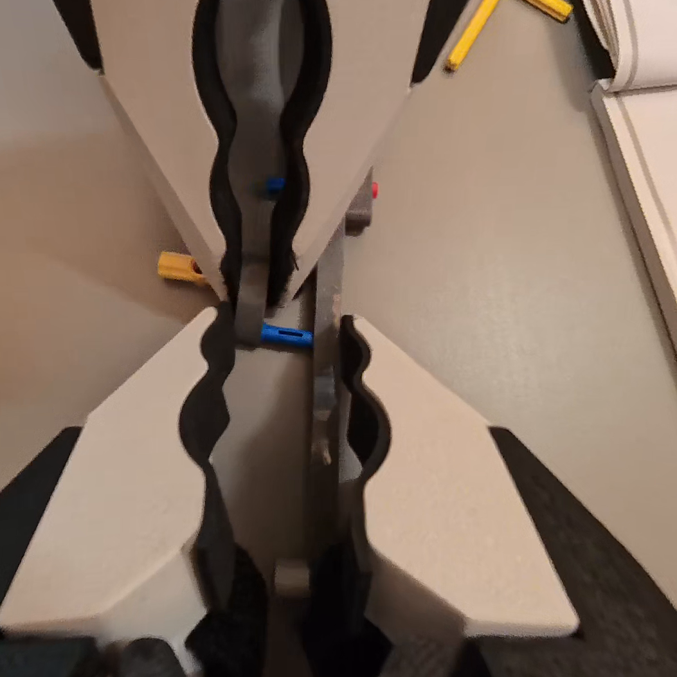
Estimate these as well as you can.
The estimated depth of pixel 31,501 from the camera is 7.3 centimeters.
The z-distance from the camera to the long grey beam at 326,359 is 14.8 centimeters.
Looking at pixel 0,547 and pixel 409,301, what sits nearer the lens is pixel 0,547.
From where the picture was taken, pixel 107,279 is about 14.8 centimeters away.
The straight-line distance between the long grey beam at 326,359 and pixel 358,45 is 7.6 centimeters.
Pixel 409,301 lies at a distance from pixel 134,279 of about 8.3 centimeters.
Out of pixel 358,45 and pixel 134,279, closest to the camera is pixel 358,45.
